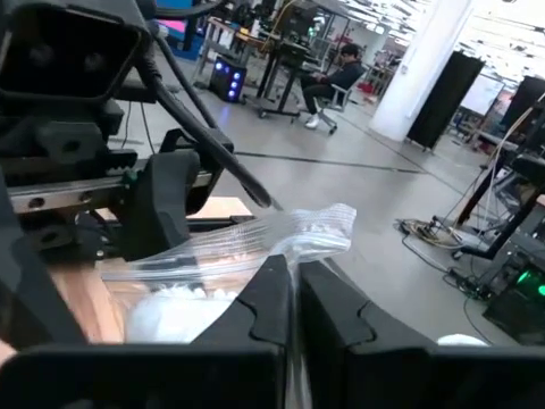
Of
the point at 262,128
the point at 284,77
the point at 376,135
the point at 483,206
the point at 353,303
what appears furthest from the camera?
the point at 376,135

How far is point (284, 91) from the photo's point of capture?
519.5 cm

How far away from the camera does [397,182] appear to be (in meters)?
4.759

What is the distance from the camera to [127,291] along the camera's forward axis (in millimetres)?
126

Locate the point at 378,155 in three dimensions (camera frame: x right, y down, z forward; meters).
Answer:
(1.545, -0.722, 5.461)

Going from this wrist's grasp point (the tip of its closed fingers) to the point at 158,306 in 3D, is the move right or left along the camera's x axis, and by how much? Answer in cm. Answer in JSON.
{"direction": "left", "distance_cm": 4.4}

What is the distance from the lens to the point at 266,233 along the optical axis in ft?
0.399

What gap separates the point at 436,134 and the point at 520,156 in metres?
3.677

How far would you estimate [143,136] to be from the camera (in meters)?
3.217

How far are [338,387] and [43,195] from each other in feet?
0.435

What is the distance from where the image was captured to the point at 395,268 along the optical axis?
2828 millimetres

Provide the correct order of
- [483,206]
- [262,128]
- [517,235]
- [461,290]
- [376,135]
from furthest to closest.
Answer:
[376,135]
[262,128]
[483,206]
[461,290]
[517,235]

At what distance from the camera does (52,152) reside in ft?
0.455

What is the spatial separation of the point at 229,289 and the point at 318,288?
4.6cm

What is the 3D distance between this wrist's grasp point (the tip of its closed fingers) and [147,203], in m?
0.077

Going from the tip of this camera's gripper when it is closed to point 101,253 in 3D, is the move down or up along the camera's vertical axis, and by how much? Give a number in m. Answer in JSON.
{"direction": "down", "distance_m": 0.052}

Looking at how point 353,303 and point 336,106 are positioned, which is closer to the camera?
point 353,303

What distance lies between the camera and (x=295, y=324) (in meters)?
0.090

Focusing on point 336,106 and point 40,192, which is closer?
point 40,192

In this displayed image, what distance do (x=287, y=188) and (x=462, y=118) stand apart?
4454 millimetres

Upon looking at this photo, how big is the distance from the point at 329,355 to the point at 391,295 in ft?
8.526

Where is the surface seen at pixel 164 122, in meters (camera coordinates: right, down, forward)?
(-1.105, -0.837, 3.705)

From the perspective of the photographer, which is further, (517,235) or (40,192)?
(517,235)

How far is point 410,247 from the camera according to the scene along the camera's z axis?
3.222 m

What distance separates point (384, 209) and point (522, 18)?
3.822 meters

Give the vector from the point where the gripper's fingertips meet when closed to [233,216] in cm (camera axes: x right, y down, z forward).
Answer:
(-8.6, 0.5, 64.1)

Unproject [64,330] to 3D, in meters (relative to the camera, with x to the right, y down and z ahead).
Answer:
(-0.060, 0.036, 0.103)
